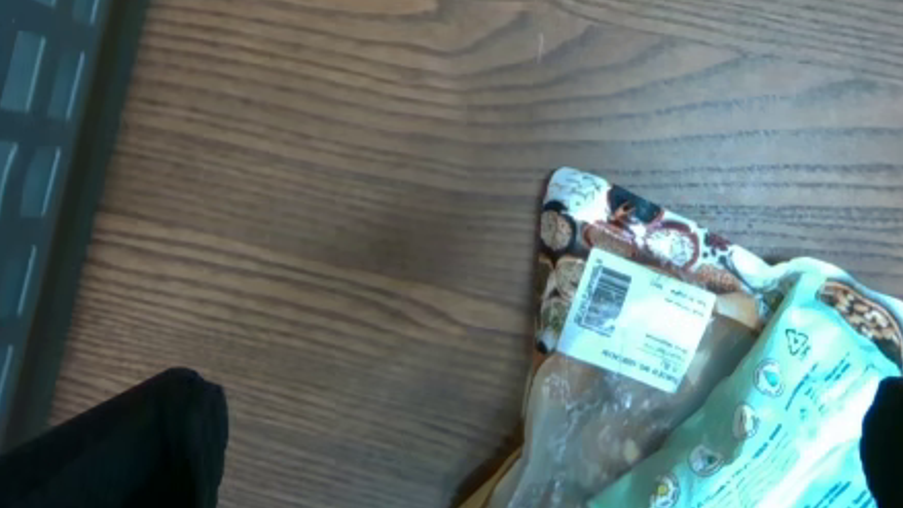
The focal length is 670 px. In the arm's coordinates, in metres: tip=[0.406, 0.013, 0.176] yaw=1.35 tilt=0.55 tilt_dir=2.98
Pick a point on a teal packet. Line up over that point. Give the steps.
Teal packet: pixel (749, 476)
Going straight down, the gripper lands at: (549, 303)
Offset right in the picture ≈ 0.068 m
Offset up in the picture ≈ -0.055 m
Picture right, in the arm's axes = (cos(yaw), sin(yaw)) = (cos(1.35), sin(1.35)) = (0.219, 0.976)
Picture up, in the arm's axes = (-sin(yaw), cos(yaw)) = (-0.976, 0.219)
Move = offset right * picture right + offset up * picture up = 0.068 * (0.219, 0.976) + (-0.055) * (-0.976, 0.219) = (0.069, 0.054) m
New position = tip + move = (0.406, 0.013) + (0.069, 0.054) = (0.475, 0.067) m
Length of the move = sqrt(0.069^2 + 0.054^2) = 0.088 m
Lined up already (within 0.02 m)? 0.088 >= 0.02, so no
